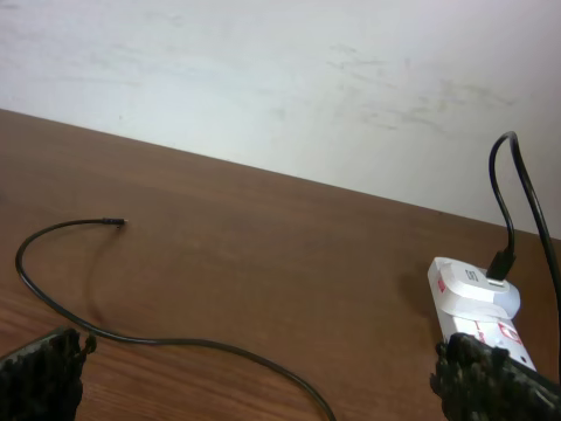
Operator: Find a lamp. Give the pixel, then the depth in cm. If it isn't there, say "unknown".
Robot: unknown
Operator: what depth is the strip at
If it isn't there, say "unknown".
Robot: approx. 34.4cm
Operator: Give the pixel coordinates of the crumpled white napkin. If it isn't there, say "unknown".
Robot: unknown
